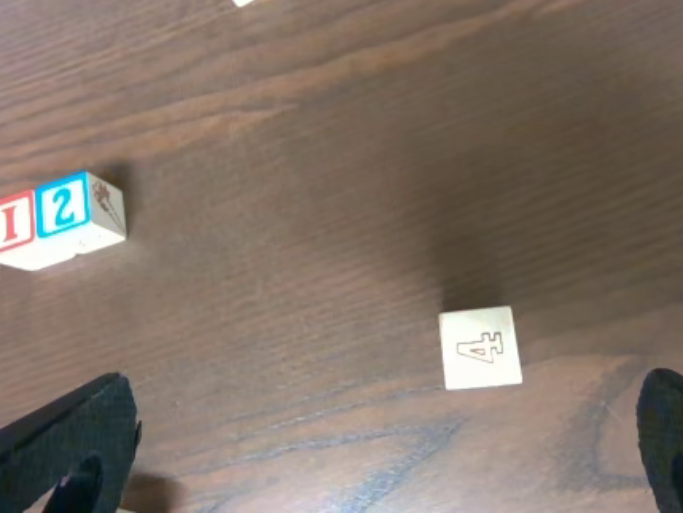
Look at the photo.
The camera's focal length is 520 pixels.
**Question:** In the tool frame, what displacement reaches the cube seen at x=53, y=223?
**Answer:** 163 mm left / 34 mm down / 158 mm forward

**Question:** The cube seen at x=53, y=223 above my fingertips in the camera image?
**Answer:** yes

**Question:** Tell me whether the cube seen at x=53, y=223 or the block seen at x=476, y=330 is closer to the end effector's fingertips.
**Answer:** the block

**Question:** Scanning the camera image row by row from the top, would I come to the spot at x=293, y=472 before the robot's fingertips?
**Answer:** no

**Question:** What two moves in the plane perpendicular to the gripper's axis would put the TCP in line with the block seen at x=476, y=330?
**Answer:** 38 mm right / 53 mm down

